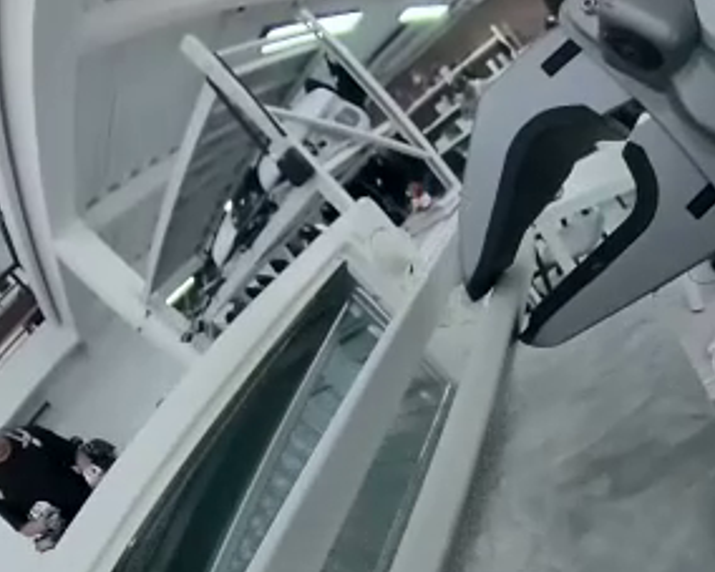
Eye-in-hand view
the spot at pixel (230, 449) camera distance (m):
0.23
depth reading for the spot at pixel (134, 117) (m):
2.54
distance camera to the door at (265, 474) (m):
0.24
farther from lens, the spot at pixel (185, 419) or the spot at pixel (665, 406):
spot at pixel (665, 406)
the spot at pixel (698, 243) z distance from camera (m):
0.10
